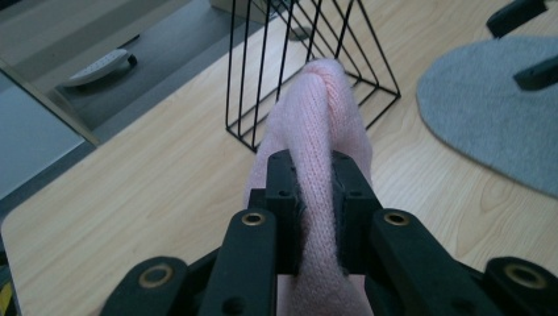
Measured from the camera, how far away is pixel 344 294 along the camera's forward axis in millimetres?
83

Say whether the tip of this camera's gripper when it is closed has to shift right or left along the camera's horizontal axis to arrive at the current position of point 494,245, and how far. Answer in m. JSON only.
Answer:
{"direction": "right", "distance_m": 0.186}

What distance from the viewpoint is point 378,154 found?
34.0cm

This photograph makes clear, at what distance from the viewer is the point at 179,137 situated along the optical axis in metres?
0.43

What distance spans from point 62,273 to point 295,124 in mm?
379

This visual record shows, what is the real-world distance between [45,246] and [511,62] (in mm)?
652

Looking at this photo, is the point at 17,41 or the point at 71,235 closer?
the point at 71,235

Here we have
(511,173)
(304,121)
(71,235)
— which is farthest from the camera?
(71,235)

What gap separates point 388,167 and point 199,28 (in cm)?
184.6

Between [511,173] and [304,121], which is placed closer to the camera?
[304,121]

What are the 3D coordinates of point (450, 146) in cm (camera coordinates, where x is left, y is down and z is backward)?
(-19.6, -1.3, -32.5)

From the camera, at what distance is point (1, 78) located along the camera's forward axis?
1.01 m

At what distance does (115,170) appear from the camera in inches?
16.44

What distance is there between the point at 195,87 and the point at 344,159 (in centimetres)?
44.2

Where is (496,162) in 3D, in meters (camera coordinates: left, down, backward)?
(-0.230, 0.005, -0.300)

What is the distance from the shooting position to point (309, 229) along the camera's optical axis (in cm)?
8.6

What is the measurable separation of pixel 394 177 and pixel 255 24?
5.472 ft

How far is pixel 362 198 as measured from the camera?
78 millimetres

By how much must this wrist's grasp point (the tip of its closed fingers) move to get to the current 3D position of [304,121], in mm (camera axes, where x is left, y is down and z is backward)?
(0, -21, 8)

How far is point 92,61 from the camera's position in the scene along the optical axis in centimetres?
120.2

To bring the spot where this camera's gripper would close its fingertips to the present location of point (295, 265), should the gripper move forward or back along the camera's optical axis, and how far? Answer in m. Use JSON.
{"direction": "back", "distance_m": 0.029}

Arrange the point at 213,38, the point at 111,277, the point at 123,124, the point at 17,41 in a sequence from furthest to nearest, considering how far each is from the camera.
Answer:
the point at 213,38 → the point at 123,124 → the point at 17,41 → the point at 111,277

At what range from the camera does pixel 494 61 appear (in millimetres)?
381

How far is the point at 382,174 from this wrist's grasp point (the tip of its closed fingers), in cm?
23.6

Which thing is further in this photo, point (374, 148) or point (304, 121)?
point (374, 148)

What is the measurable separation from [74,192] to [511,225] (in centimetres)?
53.3

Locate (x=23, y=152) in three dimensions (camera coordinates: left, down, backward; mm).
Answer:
(1048, -25, -1158)
